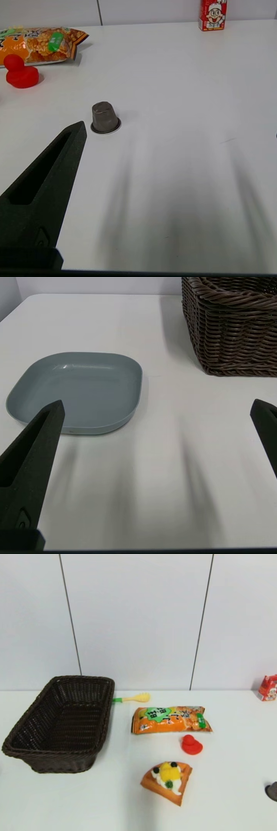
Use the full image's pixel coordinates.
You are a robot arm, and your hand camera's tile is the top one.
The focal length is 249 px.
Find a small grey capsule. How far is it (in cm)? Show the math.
Location: (105, 118)
Endpoints: (105, 101), (105, 133)
Size in the image = 133 - 101 = 32 px
Physical size ≈ 3.8 cm
Depth = focal length * physical size / size in the image = 249 * 3.8 / 32 = 29.6 cm
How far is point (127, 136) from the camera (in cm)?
29.0
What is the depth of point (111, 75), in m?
0.399
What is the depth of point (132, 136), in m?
0.289
